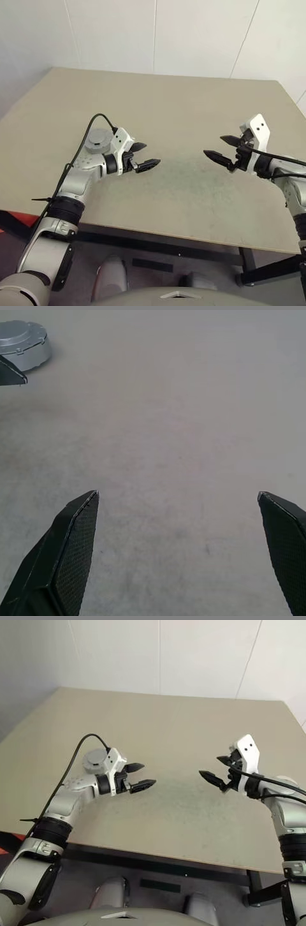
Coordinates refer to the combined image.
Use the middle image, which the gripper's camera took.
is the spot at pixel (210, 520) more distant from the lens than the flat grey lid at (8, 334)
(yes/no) no
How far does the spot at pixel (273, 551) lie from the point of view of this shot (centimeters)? about 8.9 cm
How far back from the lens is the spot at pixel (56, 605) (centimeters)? about 6.4 cm
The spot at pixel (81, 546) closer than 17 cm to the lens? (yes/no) yes
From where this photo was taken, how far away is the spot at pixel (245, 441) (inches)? about 9.4 in
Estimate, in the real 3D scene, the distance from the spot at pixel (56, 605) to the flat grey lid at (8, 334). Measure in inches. about 13.2 in
